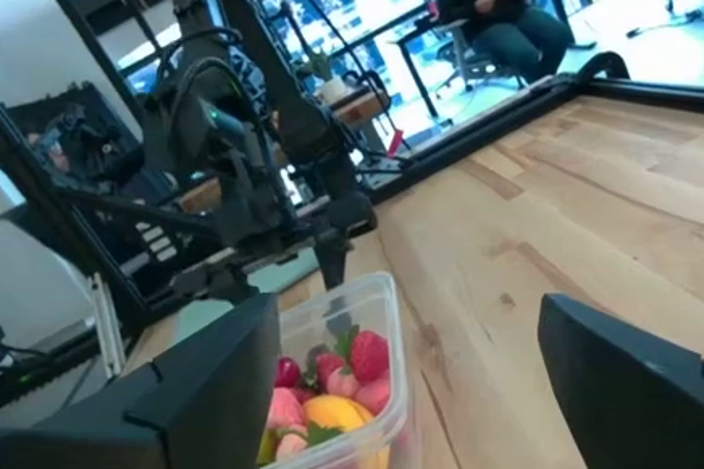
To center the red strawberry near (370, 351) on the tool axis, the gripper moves 0.013 m to the left and 0.150 m down.
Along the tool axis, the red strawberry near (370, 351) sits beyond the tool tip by 0.212 m.
